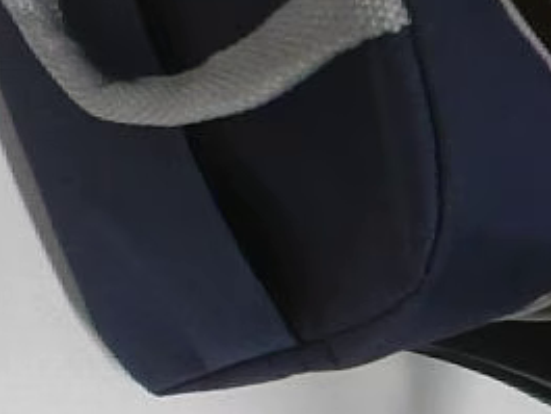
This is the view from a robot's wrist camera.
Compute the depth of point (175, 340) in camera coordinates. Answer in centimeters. Approx. 31.6 centimeters
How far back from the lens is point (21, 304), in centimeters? Approx. 37.4 centimeters
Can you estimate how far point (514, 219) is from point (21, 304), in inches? Approx. 8.8 inches
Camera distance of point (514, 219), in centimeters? Approx. 20.1 centimeters
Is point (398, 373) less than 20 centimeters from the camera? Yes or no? No
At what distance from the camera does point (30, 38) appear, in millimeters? Approx. 305 millimeters
